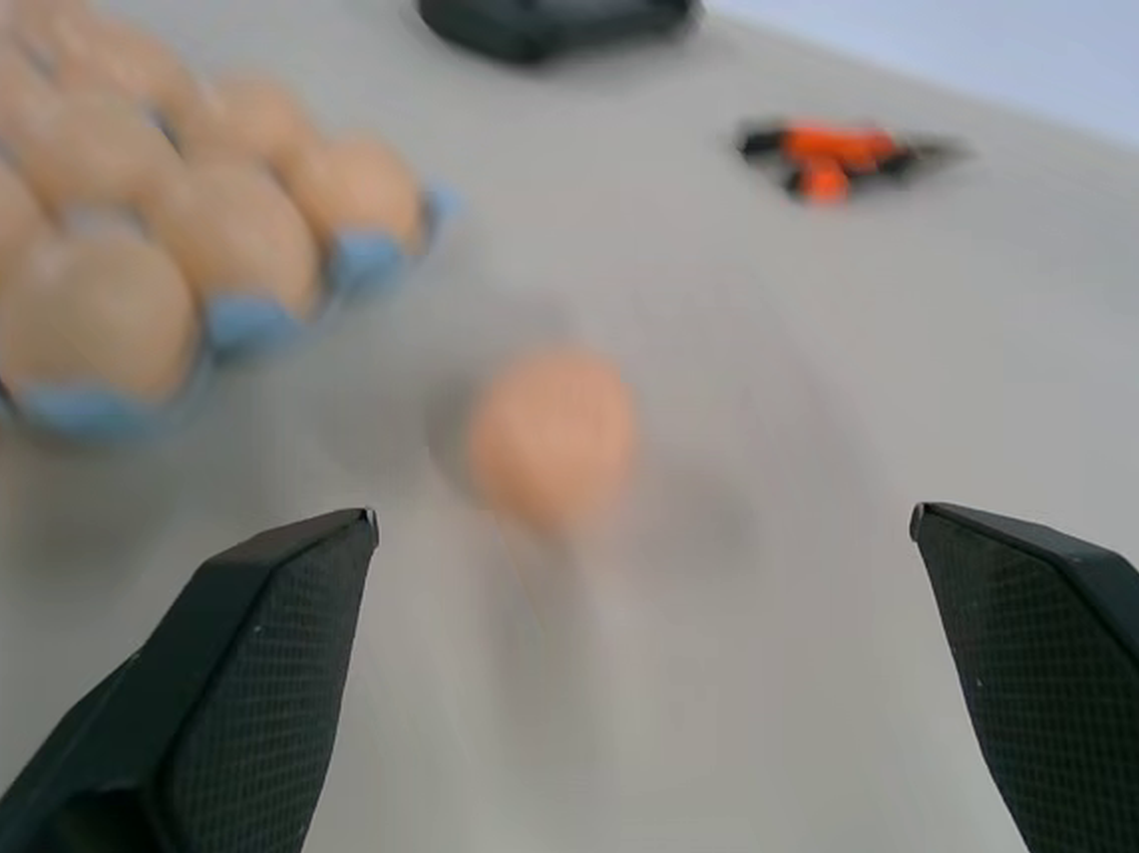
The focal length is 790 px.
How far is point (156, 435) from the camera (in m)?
0.20
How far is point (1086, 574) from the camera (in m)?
0.07
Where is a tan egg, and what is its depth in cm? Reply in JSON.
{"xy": [228, 220], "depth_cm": 20.0}
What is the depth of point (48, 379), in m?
0.18
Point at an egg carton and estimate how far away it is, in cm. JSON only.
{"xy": [246, 327], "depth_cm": 20.3}
